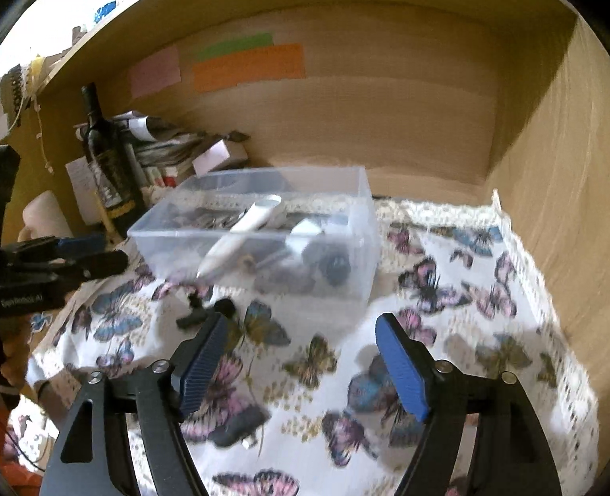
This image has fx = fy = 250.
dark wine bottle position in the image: column 108, row 167
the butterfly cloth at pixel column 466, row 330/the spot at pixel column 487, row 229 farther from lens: The spot at pixel column 487, row 229
